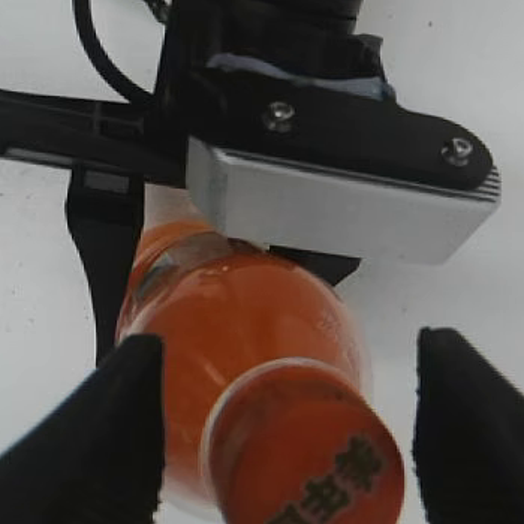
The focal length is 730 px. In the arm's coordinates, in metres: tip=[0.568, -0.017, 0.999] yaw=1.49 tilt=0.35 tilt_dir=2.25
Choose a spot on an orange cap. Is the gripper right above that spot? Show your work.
Orange cap: at (307, 487)
Where the gripper would land: (295, 388)
Error right in the picture ≈ -0.002 m
Error up in the picture ≈ -0.011 m
Picture right, in the arm's axes = (cos(yaw), sin(yaw)) = (cos(1.49), sin(1.49)) = (0.081, 0.997)
Picture up, in the arm's axes = (-sin(yaw), cos(yaw)) = (-0.997, 0.081)
Move = error right * picture right + error up * picture up = -0.002 * (0.081, 0.997) + (-0.011) * (-0.997, 0.081) = (0.011, -0.003) m
New position = tip + move = (0.568, -0.017) + (0.011, -0.003) = (0.579, -0.020) m
Distance to move = sqrt(0.011^2 + (-0.003)^2) = 0.011 m
Lined up (within 0.02 m)? 0.011 < 0.02, so yes
